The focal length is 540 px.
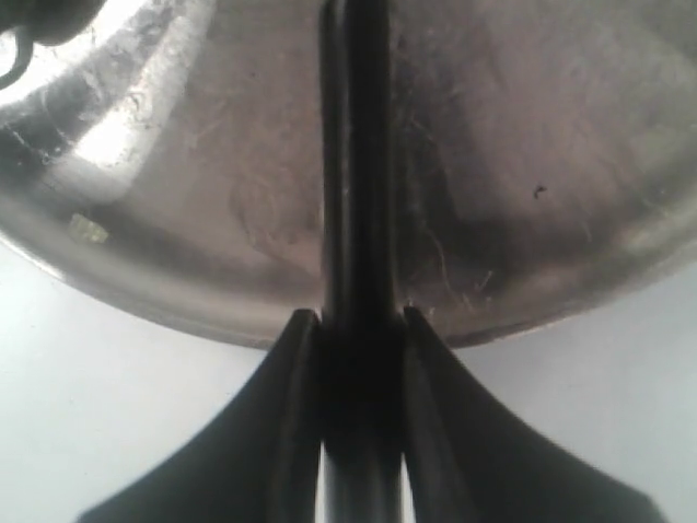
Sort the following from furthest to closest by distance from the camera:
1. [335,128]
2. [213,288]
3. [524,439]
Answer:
[213,288] → [335,128] → [524,439]

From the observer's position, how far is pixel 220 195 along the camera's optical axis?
0.135 meters

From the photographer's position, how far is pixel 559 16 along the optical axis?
0.121m

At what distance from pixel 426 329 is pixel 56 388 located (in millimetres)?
124

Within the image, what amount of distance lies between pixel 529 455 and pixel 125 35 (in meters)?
0.122

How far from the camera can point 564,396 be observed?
153mm

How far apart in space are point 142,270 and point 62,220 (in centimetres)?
2.3

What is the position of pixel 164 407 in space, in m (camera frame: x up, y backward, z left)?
(-0.045, -0.169, 0.056)

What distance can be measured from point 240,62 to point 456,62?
51 millimetres

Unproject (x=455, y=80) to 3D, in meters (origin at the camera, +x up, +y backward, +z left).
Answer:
(0.043, -0.126, -0.025)

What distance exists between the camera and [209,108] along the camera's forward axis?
0.129 m

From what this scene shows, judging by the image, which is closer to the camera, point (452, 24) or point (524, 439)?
point (524, 439)

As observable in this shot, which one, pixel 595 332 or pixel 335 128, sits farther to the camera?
pixel 595 332

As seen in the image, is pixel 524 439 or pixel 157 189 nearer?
pixel 524 439

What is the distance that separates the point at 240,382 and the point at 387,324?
6.8 cm

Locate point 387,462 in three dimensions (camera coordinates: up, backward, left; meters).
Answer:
(-0.041, -0.112, -0.008)

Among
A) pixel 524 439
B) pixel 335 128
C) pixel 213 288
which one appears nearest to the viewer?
pixel 524 439

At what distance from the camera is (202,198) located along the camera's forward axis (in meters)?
0.136

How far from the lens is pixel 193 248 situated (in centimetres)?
13.9

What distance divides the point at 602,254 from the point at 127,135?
121mm

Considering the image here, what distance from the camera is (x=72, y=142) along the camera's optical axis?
133 millimetres

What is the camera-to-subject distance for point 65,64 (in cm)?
12.8

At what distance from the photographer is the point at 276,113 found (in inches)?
5.02
